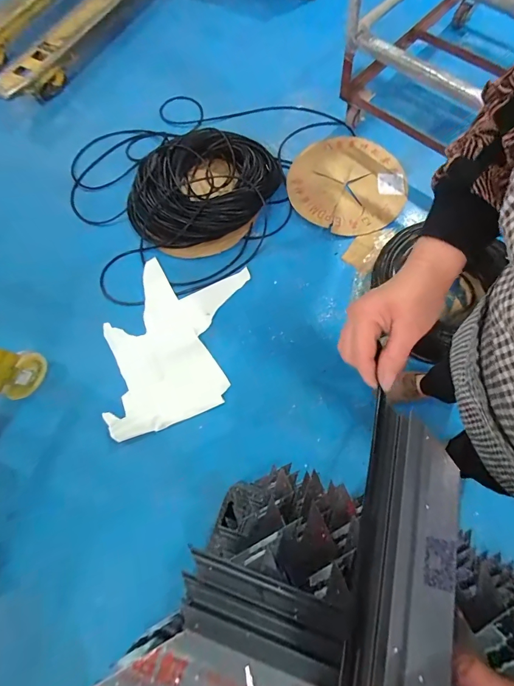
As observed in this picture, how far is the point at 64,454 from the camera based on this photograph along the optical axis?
114.6cm

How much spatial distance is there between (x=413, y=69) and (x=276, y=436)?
1.239 m

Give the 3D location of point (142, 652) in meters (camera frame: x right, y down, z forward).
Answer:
(-0.084, 0.231, 0.318)

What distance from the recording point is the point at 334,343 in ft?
3.758

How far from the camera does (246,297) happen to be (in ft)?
4.085

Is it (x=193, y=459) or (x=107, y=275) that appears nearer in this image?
(x=193, y=459)

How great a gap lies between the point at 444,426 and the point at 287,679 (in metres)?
0.851

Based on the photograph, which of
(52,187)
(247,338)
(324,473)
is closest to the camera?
(324,473)

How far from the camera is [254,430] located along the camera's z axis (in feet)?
3.660

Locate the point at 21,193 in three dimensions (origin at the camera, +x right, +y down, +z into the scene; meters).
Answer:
(-0.878, -0.572, 1.364)

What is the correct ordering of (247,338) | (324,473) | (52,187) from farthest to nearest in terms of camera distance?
(52,187) > (247,338) > (324,473)

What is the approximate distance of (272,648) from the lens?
0.984 ft

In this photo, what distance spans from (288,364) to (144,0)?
1.944 meters

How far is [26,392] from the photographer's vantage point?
3.802ft

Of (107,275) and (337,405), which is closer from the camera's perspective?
(337,405)

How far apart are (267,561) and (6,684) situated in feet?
3.481

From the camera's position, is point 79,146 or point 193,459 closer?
point 193,459

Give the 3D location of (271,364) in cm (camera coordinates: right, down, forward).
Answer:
(5.3, 6.2, 117.4)

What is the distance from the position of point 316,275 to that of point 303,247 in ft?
0.390

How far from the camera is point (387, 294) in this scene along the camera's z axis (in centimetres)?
29.3

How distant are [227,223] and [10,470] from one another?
100.0cm

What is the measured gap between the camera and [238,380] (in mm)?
1172

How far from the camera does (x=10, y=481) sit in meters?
1.168
